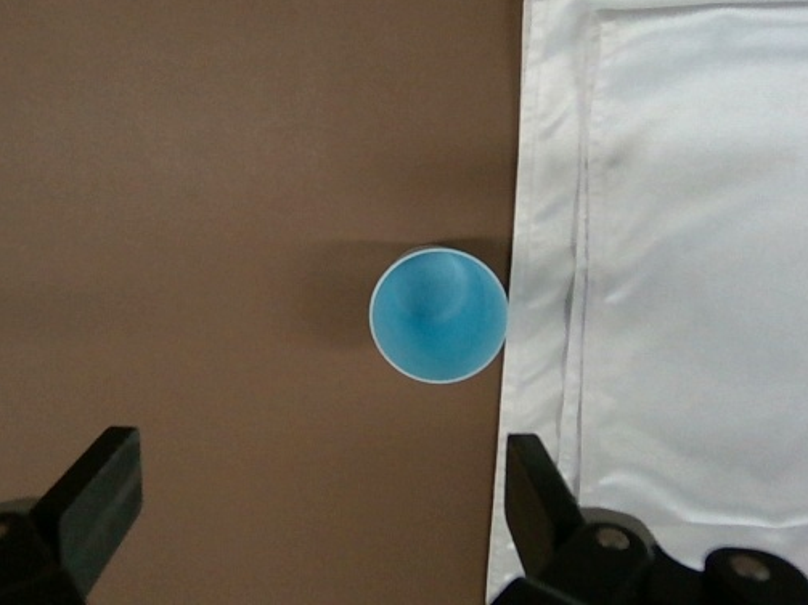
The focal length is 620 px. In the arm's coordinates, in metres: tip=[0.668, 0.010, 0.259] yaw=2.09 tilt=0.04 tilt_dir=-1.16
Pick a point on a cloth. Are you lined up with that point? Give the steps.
Cloth: pixel (688, 368)
Spot straight below the gripper: (363, 285)
Error right in the image ≈ 0.222 m
Error up in the image ≈ -0.060 m
Image right, in the arm's axes = (cos(yaw), sin(yaw)) = (cos(2.09), sin(2.09)) = (-0.496, 0.868)
Image up, in the arm's axes = (-sin(yaw), cos(yaw)) = (-0.868, -0.496)
Move = error right · image right + error up · image up = 0.222 · (-0.496, 0.868) + (-0.060) · (-0.868, -0.496) = (-0.058, 0.222) m
New position = tip + move = (0.668, 0.010) + (-0.058, 0.222) = (0.610, 0.232) m
Distance to move = √((-0.058)² + 0.222²) = 0.229 m
Lined up (within 0.02 m)? 0.229 ≥ 0.02, so no
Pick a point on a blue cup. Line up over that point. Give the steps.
Blue cup: pixel (439, 307)
Spot straight below the gripper: (363, 285)
Error right in the image ≈ 0.052 m
Error up in the image ≈ -0.016 m
Image right, in the arm's axes = (cos(yaw), sin(yaw)) = (cos(2.09), sin(2.09)) = (-0.496, 0.868)
Image up, in the arm's axes = (-sin(yaw), cos(yaw)) = (-0.868, -0.496)
Move = error right · image right + error up · image up = 0.052 · (-0.496, 0.868) + (-0.016) · (-0.868, -0.496) = (-0.012, 0.053) m
New position = tip + move = (0.668, 0.010) + (-0.012, 0.053) = (0.656, 0.063) m
Distance to move = √((-0.012)² + 0.053²) = 0.054 m
Lined up before moving (within 0.02 m)? 0.054 ≥ 0.02, so no
